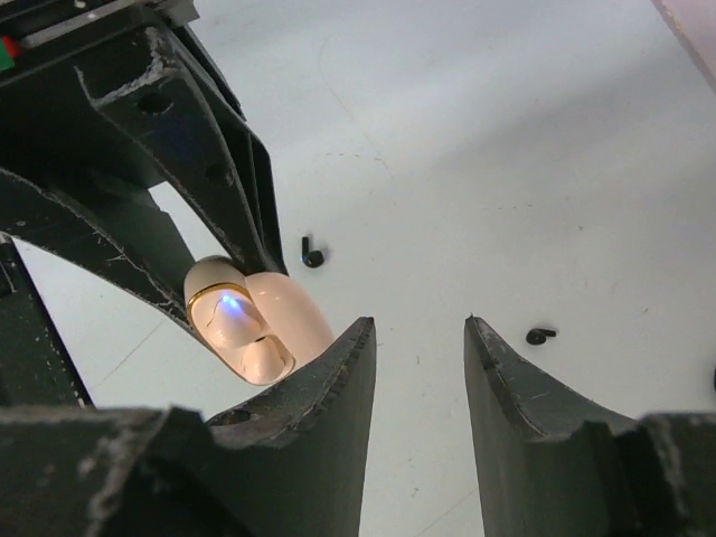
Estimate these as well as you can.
the tiny black stemmed earbud @ column 313, row 257 separation from fingertips = 11.5in.
